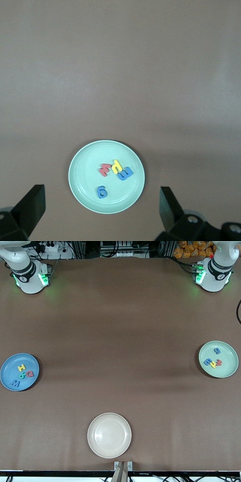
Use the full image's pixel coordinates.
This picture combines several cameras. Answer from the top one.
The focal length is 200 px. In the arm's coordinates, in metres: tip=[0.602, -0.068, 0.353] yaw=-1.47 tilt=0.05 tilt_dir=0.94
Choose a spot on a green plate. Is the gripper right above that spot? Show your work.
Green plate: pixel (83, 190)
Going straight down, the gripper lands at: (116, 138)
Offset right in the picture: about -0.091 m
Offset up in the picture: about -0.145 m
Picture right, in the arm's axes = (cos(yaw), sin(yaw)) = (cos(-1.47), sin(-1.47)) = (0.101, -0.995)
Picture up, in the arm's axes = (-sin(yaw), cos(yaw)) = (0.995, 0.101)
Move = offset right * picture right + offset up * picture up = -0.091 * (0.101, -0.995) + (-0.145) * (0.995, 0.101) = (-0.153, 0.076) m
Target = tip + move = (0.602, -0.068) + (-0.153, 0.076) = (0.449, 0.008) m
Distance to move = sqrt((-0.153)^2 + 0.076^2) = 0.171 m
Lined up (within 0.02 m)? 0.171 >= 0.02, so no
